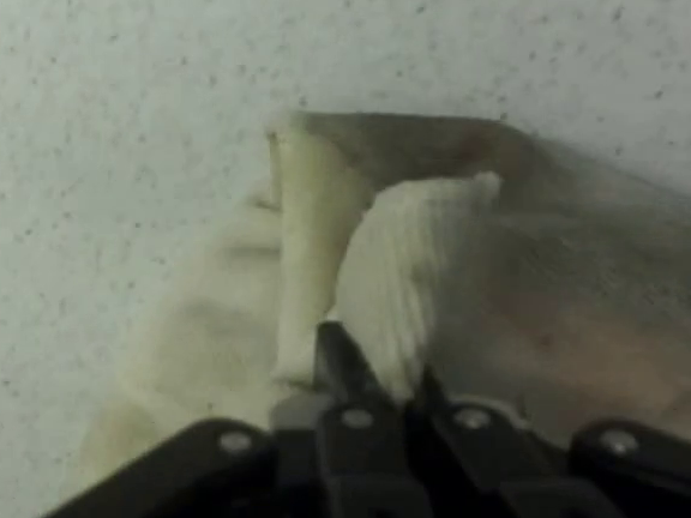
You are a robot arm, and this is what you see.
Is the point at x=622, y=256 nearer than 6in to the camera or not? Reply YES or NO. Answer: NO
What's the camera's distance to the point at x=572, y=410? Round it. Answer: Roughly 9in
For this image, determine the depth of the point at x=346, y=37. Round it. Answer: Roughly 10in
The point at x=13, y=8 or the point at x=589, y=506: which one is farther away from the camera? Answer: The point at x=13, y=8
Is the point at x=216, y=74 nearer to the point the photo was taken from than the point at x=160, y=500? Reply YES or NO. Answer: NO
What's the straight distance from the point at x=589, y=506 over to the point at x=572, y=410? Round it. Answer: Roughly 5in
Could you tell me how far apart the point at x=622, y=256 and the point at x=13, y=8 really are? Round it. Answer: Roughly 7in
